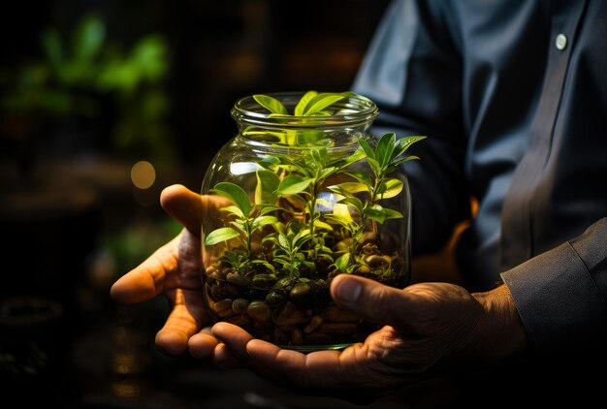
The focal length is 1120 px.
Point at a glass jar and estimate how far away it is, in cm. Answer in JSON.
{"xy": [301, 221], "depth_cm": 64.9}
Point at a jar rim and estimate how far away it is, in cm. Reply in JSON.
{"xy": [290, 99], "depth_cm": 72.0}
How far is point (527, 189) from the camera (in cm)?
76.0
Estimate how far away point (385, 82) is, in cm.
86.6
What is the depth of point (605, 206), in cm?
74.2
